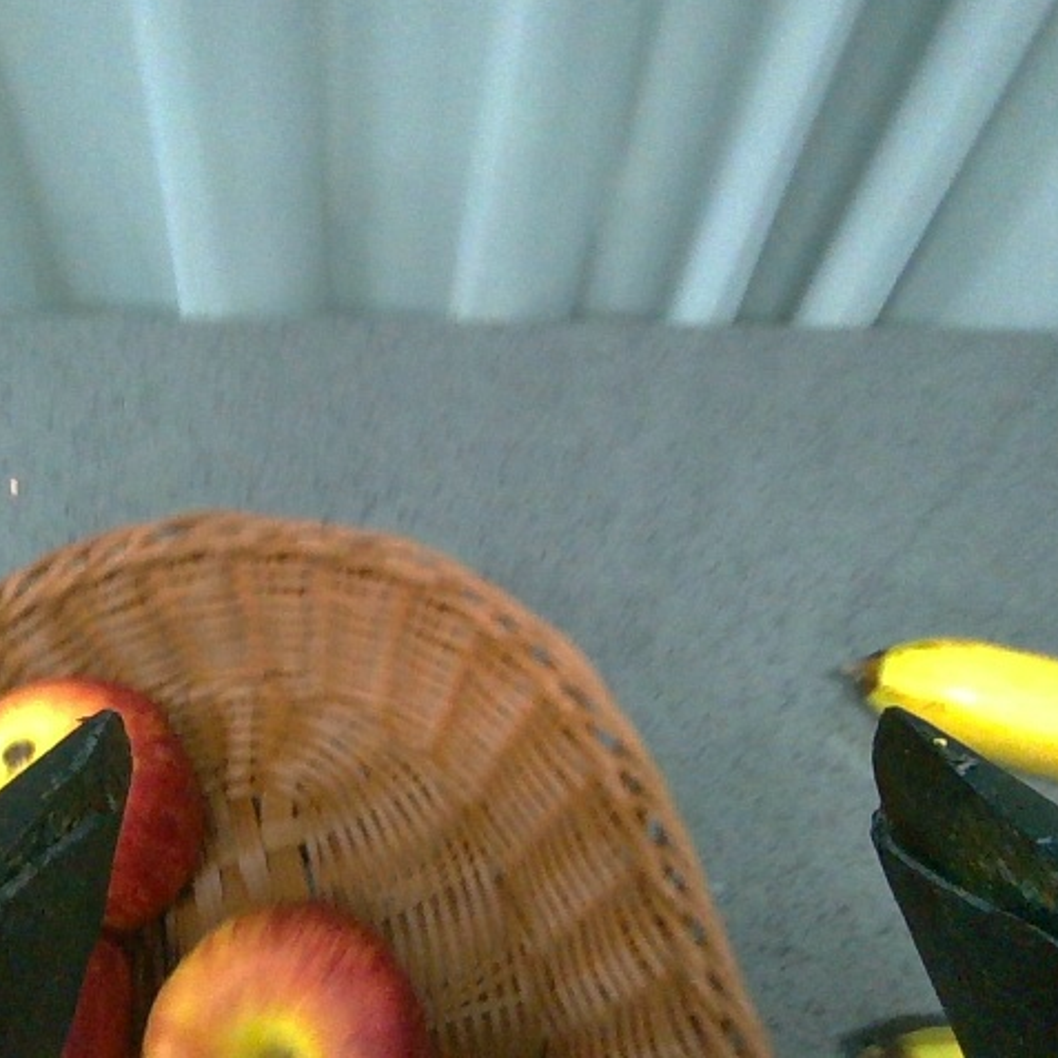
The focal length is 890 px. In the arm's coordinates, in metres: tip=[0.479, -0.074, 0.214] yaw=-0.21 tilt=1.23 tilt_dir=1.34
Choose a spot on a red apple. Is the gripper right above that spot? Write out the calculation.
Red apple: at (291, 979)
Going straight down, the gripper lands at: (408, 999)
Gap right in the picture ≈ -0.026 m
Gap up in the picture ≈ 0.001 m
Picture right, in the arm's axes = (cos(yaw), sin(yaw)) = (cos(-0.21), sin(-0.21)) = (0.978, -0.208)
Picture up, in the arm's axes = (-sin(yaw), cos(yaw)) = (0.208, 0.978)
Move = gap right × picture right + gap up × picture up = -0.026 × (0.978, -0.208) + 0.001 × (0.208, 0.978) = (-0.025, 0.006) m
Goal = tip + move = (0.479, -0.074) + (-0.025, 0.006) = (0.454, -0.068) m
Length of the move = √((-0.025)² + 0.006²) = 0.026 m
Lined up (within 0.02 m)? 0.026 ≥ 0.02, so no
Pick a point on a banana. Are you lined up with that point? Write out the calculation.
Banana: at (1036, 713)
Going straight down, the gripper lands at: (408, 999)
Gap right in the picture ≈ 0.213 m
Gap up in the picture ≈ 0.098 m
Picture right, in the arm's axes = (cos(yaw), sin(yaw)) = (cos(-0.21), sin(-0.21)) = (0.978, -0.208)
Picture up, in the arm's axes = (-sin(yaw), cos(yaw)) = (0.208, 0.978)
Move = gap right × picture right + gap up × picture up = 0.213 × (0.978, -0.208) + 0.098 × (0.208, 0.978) = (0.229, 0.052) m
Goal = tip + move = (0.479, -0.074) + (0.229, 0.052) = (0.708, -0.022) m
Length of the move = √(0.229² + 0.052²) = 0.235 m
Lined up (within 0.02 m)? 0.235 ≥ 0.02, so no
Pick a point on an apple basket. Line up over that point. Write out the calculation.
Apple basket: at (415, 757)
Going straight down, the gripper lands at: (408, 999)
Gap right in the picture ≈ 0.005 m
Gap up in the picture ≈ 0.083 m
Picture right, in the arm's axes = (cos(yaw), sin(yaw)) = (cos(-0.21), sin(-0.21)) = (0.978, -0.208)
Picture up, in the arm's axes = (-sin(yaw), cos(yaw)) = (0.208, 0.978)
Move = gap right × picture right + gap up × picture up = 0.005 × (0.978, -0.208) + 0.083 × (0.208, 0.978) = (0.022, 0.080) m
Goal = tip + move = (0.479, -0.074) + (0.022, 0.080) = (0.501, 0.006) m
Length of the move = √(0.022² + 0.080²) = 0.083 m
Lined up to begin with (within 0.02 m)? 0.083 ≥ 0.02, so no
